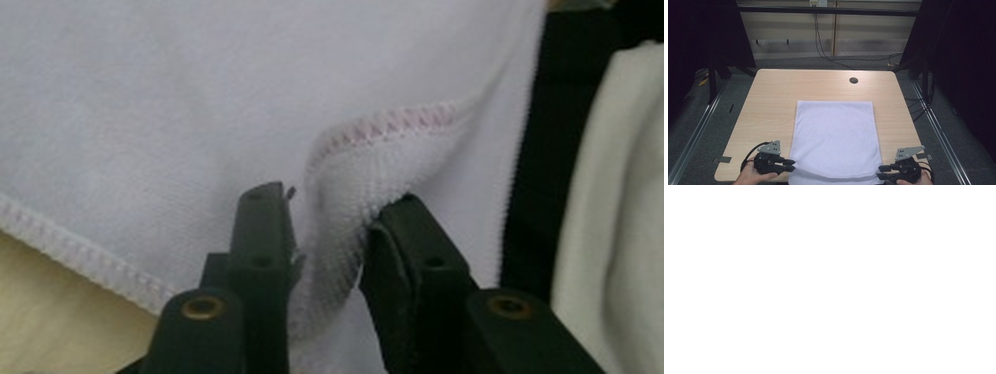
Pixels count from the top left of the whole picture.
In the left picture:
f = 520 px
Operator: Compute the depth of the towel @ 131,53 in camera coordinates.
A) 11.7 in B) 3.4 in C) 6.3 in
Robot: C) 6.3 in
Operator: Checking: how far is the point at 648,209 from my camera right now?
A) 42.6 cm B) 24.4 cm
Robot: B) 24.4 cm
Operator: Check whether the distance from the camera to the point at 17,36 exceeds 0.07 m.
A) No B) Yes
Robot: B) Yes
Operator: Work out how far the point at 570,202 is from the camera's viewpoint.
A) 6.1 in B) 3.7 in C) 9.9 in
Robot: C) 9.9 in
